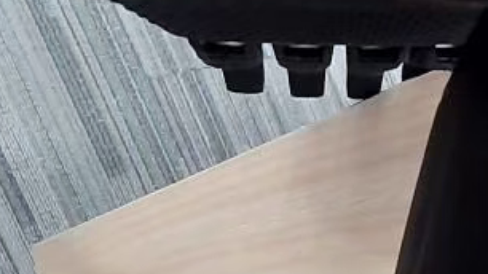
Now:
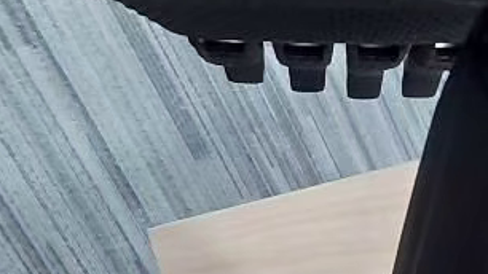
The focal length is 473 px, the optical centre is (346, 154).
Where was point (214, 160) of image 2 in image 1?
[131, 179]
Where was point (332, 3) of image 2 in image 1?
on the gripper
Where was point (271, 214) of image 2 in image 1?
[148, 214]
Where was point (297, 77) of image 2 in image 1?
on the gripper
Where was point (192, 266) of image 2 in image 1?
out of view
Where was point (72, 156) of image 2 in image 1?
out of view
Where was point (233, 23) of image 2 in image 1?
on the gripper
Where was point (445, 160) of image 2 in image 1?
on the gripper
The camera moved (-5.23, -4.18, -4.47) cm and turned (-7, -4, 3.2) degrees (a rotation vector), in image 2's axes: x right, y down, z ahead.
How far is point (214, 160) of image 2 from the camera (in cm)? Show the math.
Match in image 1: (131, 179)
Lens distortion: small
Corrected for the turn = (131, 179) rotated by (7, 4, -3.2) degrees = (170, 132)
Disparity in x = 170 − 214 = -44 px
Pixels from centre = 170 − 346 = -176 px
Depth = (focal length × move right − pixels from centre × move ahead) / disparity = (473 × (-5.23) − (-176) × (-4.47)) / (-44) = (-2473.79 − 786.72) / (-44) = -3260.51 / (-44) = 74.1 cm
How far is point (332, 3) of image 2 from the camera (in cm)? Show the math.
Match in image 1: it moves with the camera, so can't triangulate
Depth ≈ 6.1 cm
